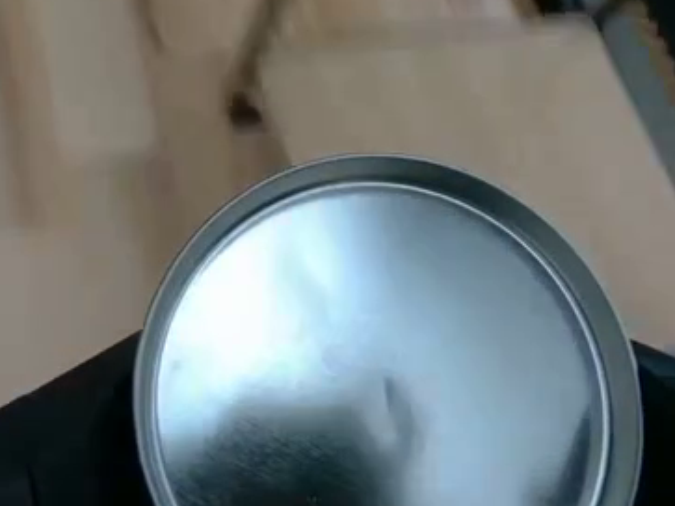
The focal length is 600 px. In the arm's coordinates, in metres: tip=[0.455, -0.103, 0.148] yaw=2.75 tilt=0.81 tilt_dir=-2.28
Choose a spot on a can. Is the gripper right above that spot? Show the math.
Can: pixel (389, 361)
Going straight down, the gripper lands at: (376, 337)
Error right in the picture ≈ -0.007 m, ignoring height (the point only appears right of the landing spot because of the viewpoint)
Error up in the picture ≈ -0.009 m
Picture right, in the arm's axes = (cos(yaw), sin(yaw)) = (cos(2.75), sin(2.75)) = (-0.924, 0.382)
Picture up, in the arm's axes = (-sin(yaw), cos(yaw)) = (-0.382, -0.924)
Move = error right × picture right + error up × picture up = -0.007 × (-0.924, 0.382) + (-0.009) × (-0.382, -0.924) = (0.010, 0.006) m
New position = tip + move = (0.455, -0.103) + (0.010, 0.006) = (0.465, -0.097) m
Length of the move = √(0.010² + 0.006²) = 0.012 m
Lined up (within 0.02 m)? 0.012 < 0.02, so yes
